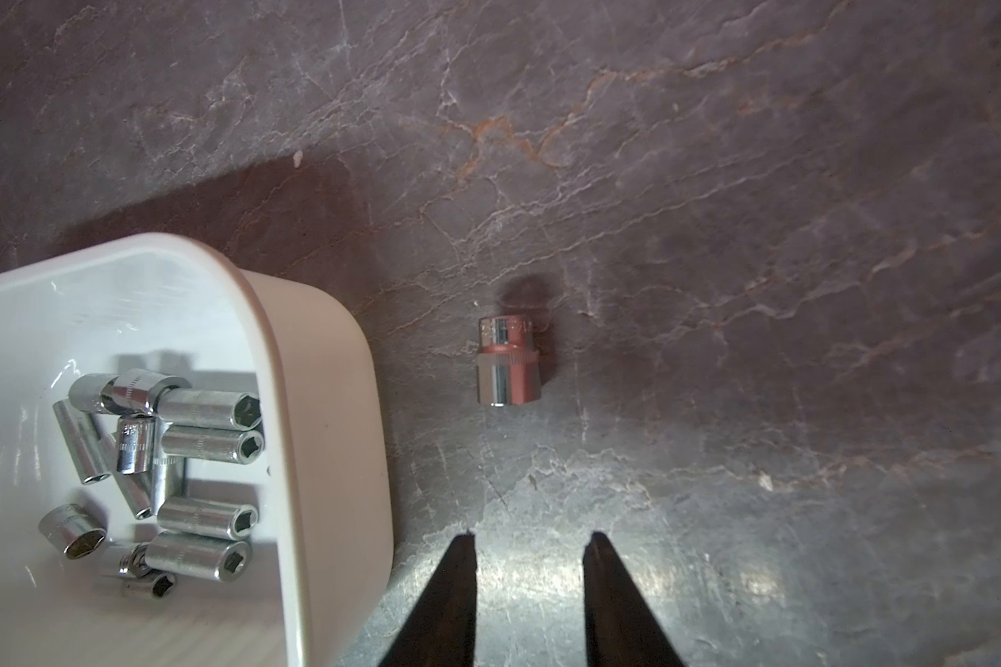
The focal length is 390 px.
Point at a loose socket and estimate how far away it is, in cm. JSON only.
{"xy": [507, 367], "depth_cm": 13.6}
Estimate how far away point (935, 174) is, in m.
0.119
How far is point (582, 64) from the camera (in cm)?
14.8
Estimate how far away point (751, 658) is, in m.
0.135
